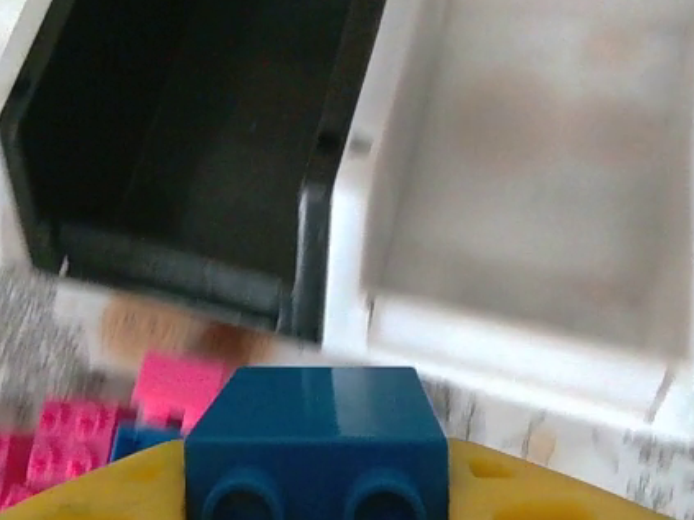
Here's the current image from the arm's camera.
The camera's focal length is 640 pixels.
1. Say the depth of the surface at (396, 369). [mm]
102 millimeters.
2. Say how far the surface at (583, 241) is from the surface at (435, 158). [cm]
6.6 centimeters.
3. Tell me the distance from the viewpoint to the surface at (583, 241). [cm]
25.1 centimeters.
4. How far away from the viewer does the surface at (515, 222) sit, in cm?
25.6 centimeters.
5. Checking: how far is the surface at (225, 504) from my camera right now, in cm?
7.6 centimeters.
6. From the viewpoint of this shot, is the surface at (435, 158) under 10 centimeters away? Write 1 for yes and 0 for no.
0
